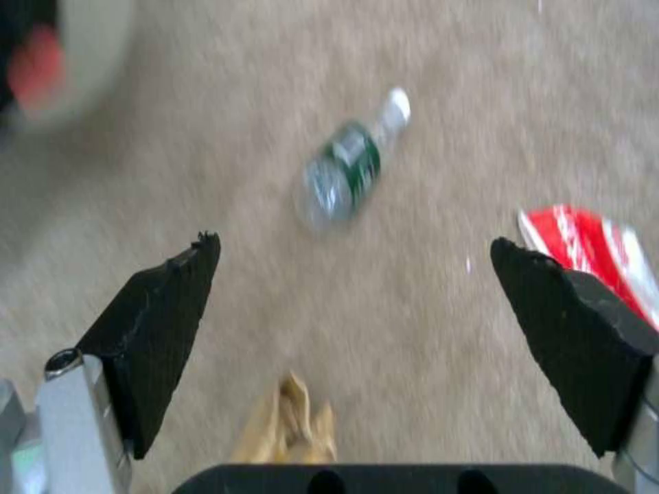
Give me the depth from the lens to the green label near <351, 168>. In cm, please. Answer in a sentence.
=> In camera coordinates, the green label near <351, 168> has a depth of 32.2 cm.
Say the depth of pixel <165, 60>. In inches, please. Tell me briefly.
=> From the lens, pixel <165, 60> is about 16.4 in away.
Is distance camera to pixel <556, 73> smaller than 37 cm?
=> No.
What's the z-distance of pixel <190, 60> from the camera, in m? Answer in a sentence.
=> From where the picture was taken, pixel <190, 60> is about 0.420 m away.
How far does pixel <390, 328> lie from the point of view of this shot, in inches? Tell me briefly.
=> Pixel <390, 328> lies at roughly 13.3 in from the camera.
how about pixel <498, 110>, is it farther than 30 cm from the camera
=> Yes.
